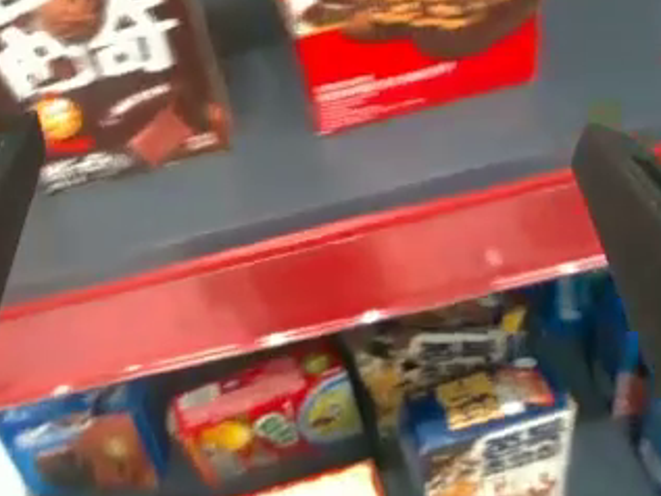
Estimate the camera's range to the red box at (276, 411). Reply in plain English.
Answer: 22.9 inches from the camera.
Could you tell me how long the red box at (276, 411) is in the real world? Reply in plain English.
Answer: 6.0 inches, roughly.
